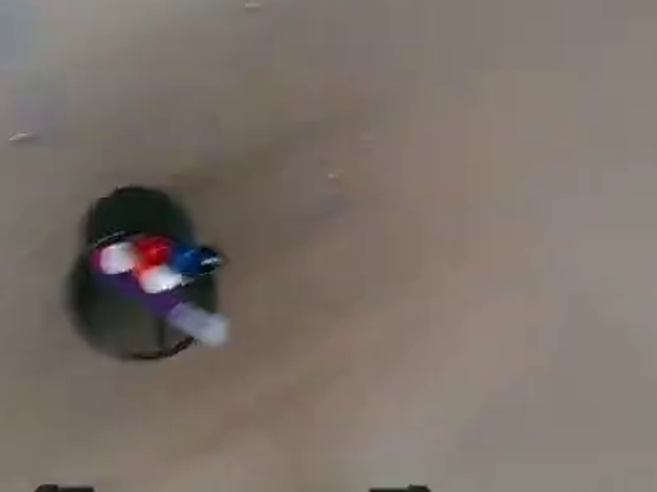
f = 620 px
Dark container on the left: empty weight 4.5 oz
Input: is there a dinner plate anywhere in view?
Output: No, there's no dinner plate in view.
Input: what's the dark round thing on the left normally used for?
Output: It looks like a cup or holder, normally used to keep things like pens together.
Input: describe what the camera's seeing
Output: A blurry view of a dark round container with several colorful marker-like items in it, sitting on a plain brownish surface.
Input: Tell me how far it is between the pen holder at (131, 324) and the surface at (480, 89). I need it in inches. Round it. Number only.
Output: 12
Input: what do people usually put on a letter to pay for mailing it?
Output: A postage stamp
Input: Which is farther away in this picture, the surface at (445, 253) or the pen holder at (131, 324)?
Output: surface at (445, 253)
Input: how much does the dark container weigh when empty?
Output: It weighs 4.5 oz when empty.
